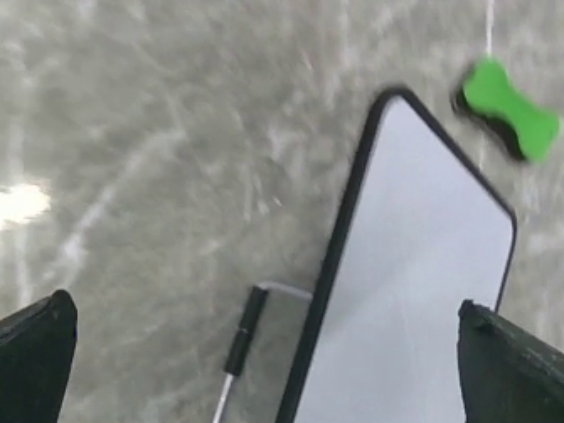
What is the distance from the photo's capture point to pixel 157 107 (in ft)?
1.260

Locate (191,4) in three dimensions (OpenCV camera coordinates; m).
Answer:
(-0.054, -0.122, 0.394)

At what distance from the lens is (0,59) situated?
0.362 m

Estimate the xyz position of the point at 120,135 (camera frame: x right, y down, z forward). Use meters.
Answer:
(-0.092, -0.043, 0.377)

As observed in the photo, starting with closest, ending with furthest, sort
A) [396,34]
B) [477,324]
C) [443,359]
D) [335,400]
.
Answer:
[477,324]
[335,400]
[443,359]
[396,34]

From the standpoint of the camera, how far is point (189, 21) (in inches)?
15.48

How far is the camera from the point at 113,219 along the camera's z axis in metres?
0.373

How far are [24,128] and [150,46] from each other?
0.085 meters

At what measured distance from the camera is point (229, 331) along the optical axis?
1.266ft

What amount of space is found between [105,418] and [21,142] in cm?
15.9

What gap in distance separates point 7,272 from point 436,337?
230mm

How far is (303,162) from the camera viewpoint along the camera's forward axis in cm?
40.6

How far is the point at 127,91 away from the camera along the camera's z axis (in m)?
0.380

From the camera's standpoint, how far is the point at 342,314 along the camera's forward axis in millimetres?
252

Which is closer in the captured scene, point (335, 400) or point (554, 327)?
point (335, 400)

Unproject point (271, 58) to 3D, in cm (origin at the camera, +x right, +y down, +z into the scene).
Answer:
(-0.6, -9.3, 40.6)

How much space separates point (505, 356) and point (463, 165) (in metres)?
0.227

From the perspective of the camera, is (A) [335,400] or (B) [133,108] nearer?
(A) [335,400]

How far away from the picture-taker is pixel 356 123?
1.371 ft

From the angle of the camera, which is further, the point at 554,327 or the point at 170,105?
the point at 554,327

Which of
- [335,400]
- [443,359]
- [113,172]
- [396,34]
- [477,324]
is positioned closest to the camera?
[477,324]

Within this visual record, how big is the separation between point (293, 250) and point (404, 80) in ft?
0.439

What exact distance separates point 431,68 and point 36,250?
271 mm
